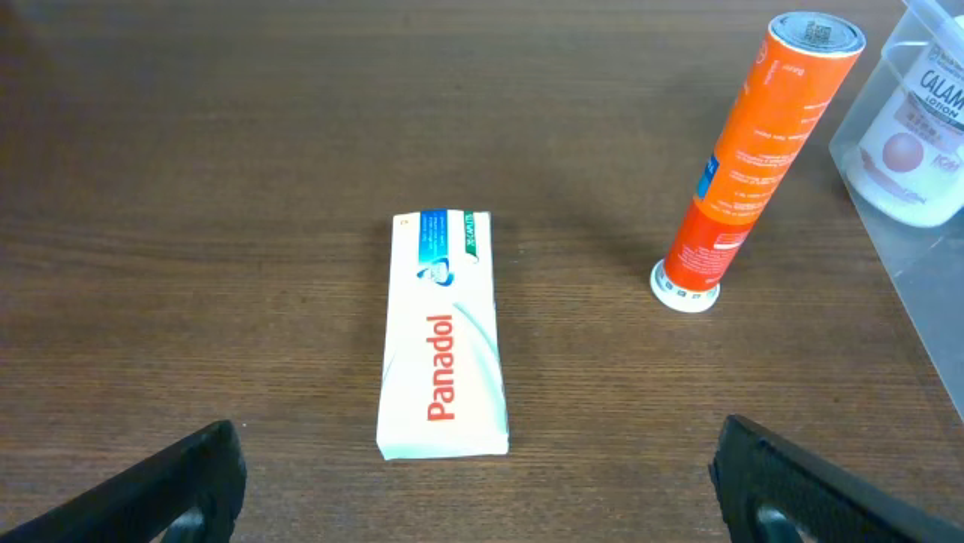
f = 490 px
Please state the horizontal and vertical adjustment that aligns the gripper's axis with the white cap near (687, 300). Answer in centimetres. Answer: 10.4 cm right, 5.0 cm down.
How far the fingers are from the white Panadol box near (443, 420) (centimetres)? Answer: 9.9 cm.
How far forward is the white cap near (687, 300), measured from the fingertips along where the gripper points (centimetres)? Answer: 14.7 cm.
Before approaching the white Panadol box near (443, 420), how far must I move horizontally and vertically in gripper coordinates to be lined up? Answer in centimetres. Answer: 1.5 cm left, 6.3 cm down.
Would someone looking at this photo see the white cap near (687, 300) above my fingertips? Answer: Yes.
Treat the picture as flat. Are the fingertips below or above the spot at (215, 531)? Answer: Above.
